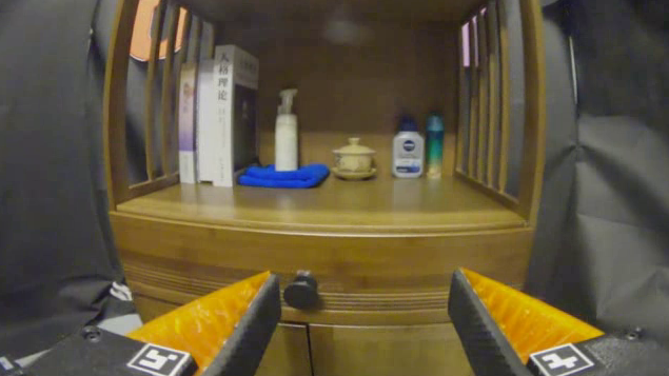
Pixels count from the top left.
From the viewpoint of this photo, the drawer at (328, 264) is 38.1 cm away.
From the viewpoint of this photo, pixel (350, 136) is 70.2 cm away.
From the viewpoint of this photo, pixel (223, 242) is 38.6 cm away.
